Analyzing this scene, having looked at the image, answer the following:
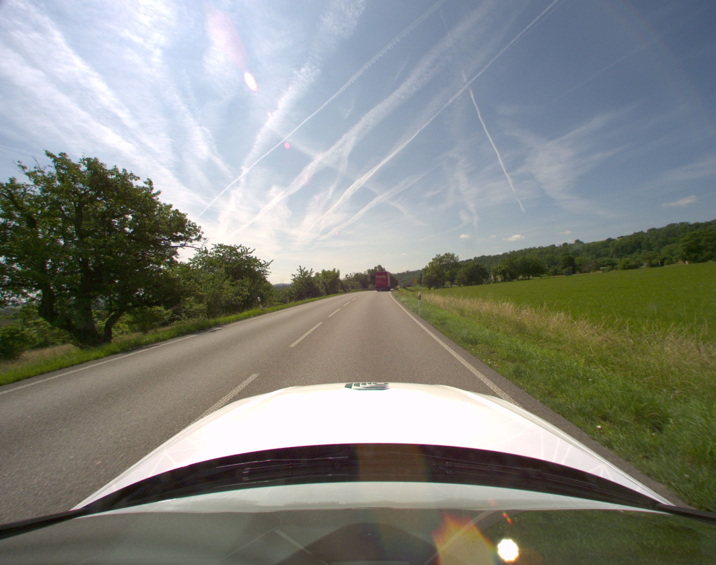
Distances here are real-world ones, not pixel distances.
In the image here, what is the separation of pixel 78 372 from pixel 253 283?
27.8m

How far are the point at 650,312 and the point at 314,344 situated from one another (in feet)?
42.7

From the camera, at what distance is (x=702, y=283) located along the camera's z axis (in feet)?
58.3

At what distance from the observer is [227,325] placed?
10.6 meters

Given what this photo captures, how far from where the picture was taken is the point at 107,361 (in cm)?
575

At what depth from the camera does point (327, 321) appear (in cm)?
1086

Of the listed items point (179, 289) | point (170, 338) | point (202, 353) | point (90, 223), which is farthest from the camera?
point (179, 289)

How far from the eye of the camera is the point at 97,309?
1182cm

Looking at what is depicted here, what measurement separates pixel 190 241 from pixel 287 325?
6.27 m

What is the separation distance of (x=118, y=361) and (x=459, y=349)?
7.33 metres

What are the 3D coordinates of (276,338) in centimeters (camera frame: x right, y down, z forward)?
(-247, 161, 765)

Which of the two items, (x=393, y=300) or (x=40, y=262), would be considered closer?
(x=40, y=262)

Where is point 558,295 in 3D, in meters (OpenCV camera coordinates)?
(14.82, 1.06, 20.29)

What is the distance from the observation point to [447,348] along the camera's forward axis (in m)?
6.20

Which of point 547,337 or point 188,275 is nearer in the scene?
point 547,337

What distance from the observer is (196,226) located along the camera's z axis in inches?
488

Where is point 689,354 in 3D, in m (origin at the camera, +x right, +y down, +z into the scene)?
(4.68, 1.04, 3.84)

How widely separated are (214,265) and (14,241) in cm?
2147

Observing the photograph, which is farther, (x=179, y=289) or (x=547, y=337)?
(x=179, y=289)

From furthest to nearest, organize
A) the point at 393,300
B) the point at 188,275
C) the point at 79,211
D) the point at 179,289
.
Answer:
the point at 188,275, the point at 393,300, the point at 179,289, the point at 79,211

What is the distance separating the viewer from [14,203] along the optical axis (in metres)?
9.34

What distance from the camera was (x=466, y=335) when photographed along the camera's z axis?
687cm

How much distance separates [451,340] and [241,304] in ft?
80.4
